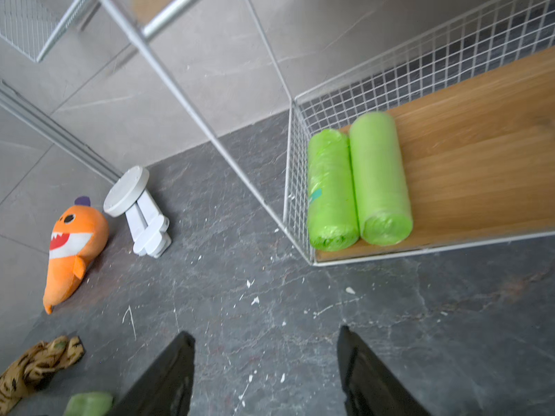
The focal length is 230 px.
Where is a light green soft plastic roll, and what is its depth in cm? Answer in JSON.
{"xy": [380, 187], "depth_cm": 20.6}
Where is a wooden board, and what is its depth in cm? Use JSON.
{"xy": [507, 142], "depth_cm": 21.7}
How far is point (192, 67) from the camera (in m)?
0.462
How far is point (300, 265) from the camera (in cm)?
27.2
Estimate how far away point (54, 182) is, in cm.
67.0
